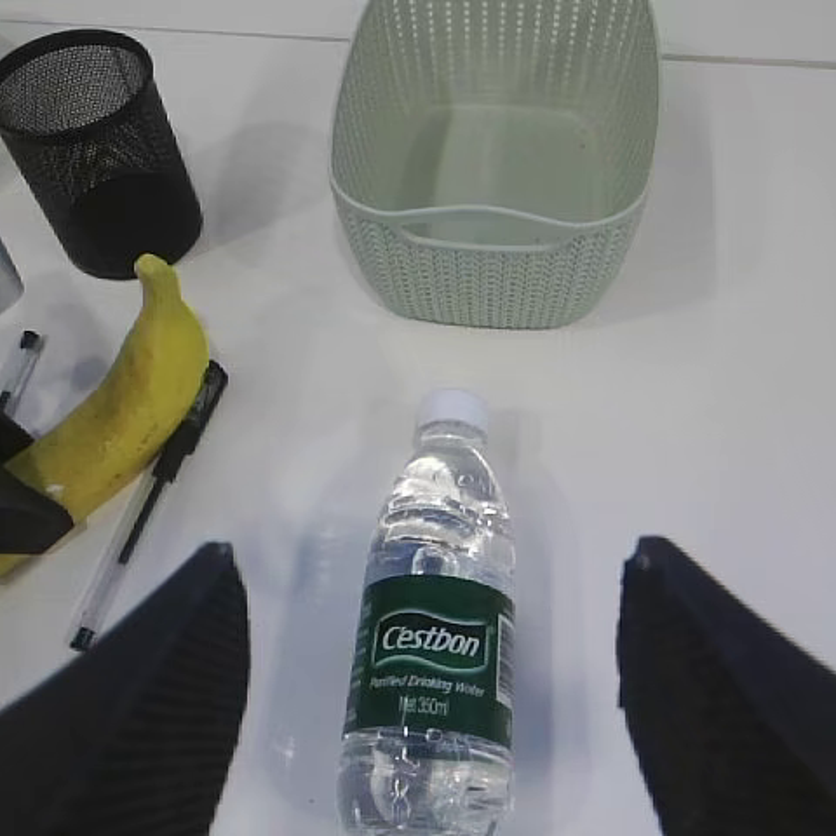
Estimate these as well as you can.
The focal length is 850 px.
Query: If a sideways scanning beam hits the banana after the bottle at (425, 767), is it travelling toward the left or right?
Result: left
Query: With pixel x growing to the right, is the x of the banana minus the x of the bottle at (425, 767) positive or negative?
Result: negative
